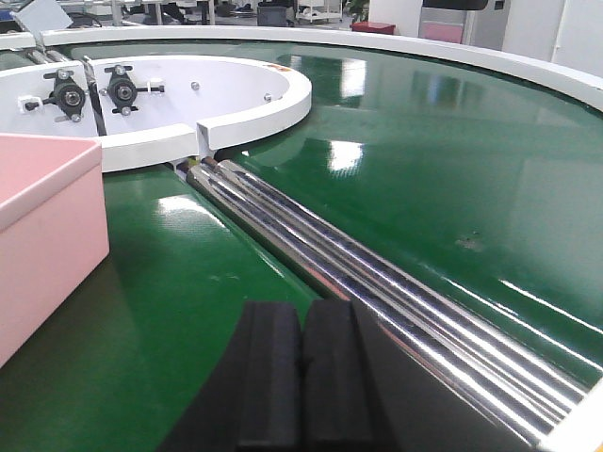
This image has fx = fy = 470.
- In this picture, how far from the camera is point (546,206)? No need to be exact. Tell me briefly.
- About 50 cm.
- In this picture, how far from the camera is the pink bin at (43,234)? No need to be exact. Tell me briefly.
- About 31 cm.
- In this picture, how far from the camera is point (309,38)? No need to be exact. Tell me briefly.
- About 145 cm.
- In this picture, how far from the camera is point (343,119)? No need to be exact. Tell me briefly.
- About 77 cm.
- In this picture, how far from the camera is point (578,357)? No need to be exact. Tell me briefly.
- About 31 cm.
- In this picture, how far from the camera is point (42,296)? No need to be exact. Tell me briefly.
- About 32 cm.
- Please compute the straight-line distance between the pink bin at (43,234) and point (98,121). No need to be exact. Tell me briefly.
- Roughly 77 cm.
